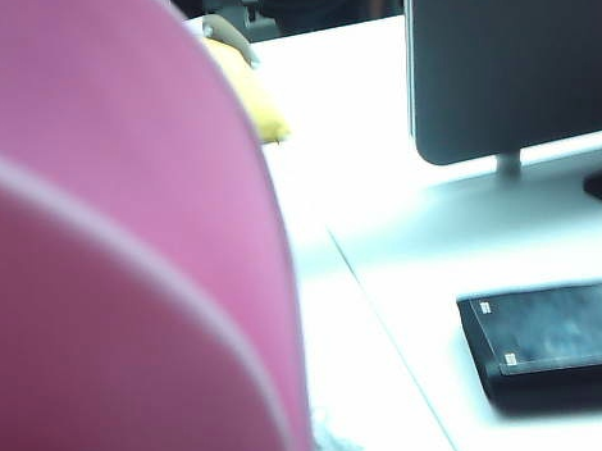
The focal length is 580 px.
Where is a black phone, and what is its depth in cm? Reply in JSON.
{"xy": [561, 345], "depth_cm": 33.8}
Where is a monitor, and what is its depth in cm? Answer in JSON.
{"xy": [541, 5], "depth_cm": 50.7}
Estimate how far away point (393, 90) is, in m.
0.855
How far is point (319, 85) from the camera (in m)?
0.925
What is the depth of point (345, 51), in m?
1.080
